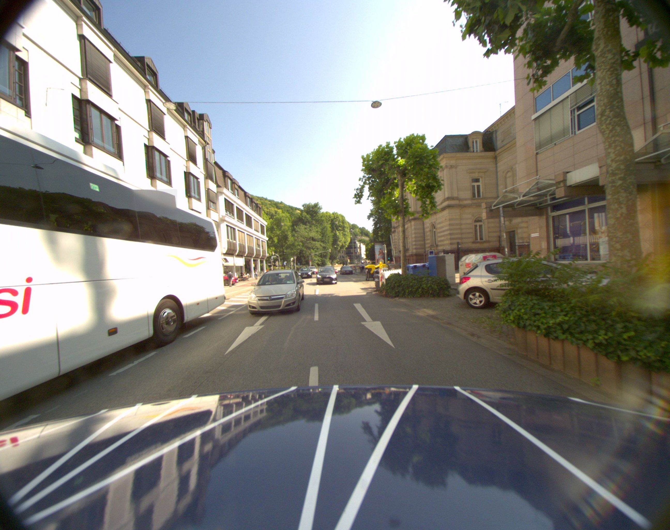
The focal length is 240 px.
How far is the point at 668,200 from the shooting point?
8.57 metres

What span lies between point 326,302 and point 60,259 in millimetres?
8480

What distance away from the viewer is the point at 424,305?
892 centimetres

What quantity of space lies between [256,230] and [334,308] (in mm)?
37509

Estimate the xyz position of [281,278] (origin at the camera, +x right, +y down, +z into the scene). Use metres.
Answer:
(-2.06, 0.41, 8.78)

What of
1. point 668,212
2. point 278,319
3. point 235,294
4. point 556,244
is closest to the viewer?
point 278,319

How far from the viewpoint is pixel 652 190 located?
28.3 ft

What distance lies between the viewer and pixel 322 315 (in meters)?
7.94

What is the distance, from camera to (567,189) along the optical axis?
334 inches

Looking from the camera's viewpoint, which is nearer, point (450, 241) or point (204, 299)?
point (204, 299)

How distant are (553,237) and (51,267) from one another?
1814 cm

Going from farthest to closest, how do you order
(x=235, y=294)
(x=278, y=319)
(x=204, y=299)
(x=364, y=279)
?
1. (x=364, y=279)
2. (x=235, y=294)
3. (x=278, y=319)
4. (x=204, y=299)

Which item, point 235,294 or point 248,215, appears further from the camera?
point 248,215

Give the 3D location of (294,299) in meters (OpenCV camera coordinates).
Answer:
(-1.38, 1.04, 7.77)

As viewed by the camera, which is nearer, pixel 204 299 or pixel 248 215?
pixel 204 299

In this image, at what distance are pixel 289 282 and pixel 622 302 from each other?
876 centimetres

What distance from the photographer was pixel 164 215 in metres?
5.63

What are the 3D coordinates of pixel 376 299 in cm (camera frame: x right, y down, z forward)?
(187, 147, 1096)

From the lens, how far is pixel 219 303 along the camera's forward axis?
7.96m

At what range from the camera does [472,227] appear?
80.5 feet

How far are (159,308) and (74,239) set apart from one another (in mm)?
2105

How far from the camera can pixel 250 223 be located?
1546 inches

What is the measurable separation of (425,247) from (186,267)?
1137 inches
